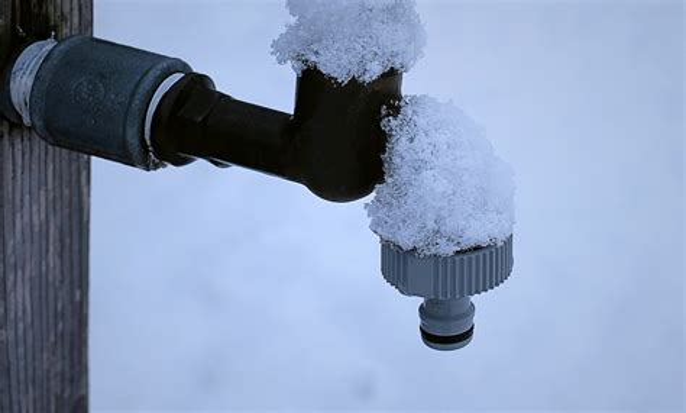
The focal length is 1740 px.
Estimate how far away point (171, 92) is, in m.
0.544
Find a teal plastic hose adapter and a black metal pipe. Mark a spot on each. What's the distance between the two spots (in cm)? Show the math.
Teal plastic hose adapter: pixel (446, 287), depth ≈ 53.1 cm
Black metal pipe: pixel (280, 136), depth ≈ 53.7 cm
Gap in the image plane ≈ 6.9 cm
Depth gap = 53.7 − 53.1 = 0.6 cm
Straight-line distance = √(gap in the image plane² + depth gap²) = √(6.9² + 0.6²) = 6.9 cm
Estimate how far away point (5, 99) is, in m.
0.564
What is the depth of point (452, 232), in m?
0.524
